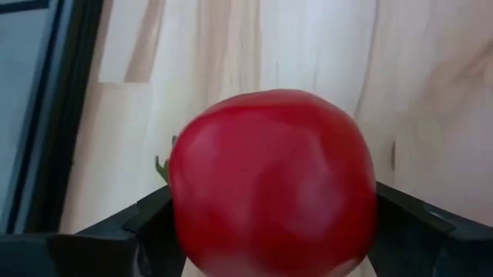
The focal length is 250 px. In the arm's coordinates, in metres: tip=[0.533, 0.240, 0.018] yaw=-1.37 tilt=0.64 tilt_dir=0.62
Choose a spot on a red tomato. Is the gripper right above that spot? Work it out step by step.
Red tomato: pixel (273, 176)
Going straight down, the gripper lands at: (272, 184)
Error right in the picture ≈ 0.009 m
Error up in the picture ≈ -0.001 m
Picture right, in the arm's axes = (cos(yaw), sin(yaw)) = (cos(-1.37), sin(-1.37)) = (0.199, -0.980)
Picture up, in the arm's axes = (-sin(yaw), cos(yaw)) = (0.980, 0.199)
Move = error right * picture right + error up * picture up = 0.009 * (0.199, -0.980) + (-0.001) * (0.980, 0.199) = (0.001, -0.009) m
Target = tip + move = (0.533, 0.240) + (0.001, -0.009) = (0.534, 0.231) m
Distance to move = sqrt(0.001^2 + (-0.009)^2) = 0.009 m
Lined up (within 0.02 m)? 0.009 < 0.02, so yes
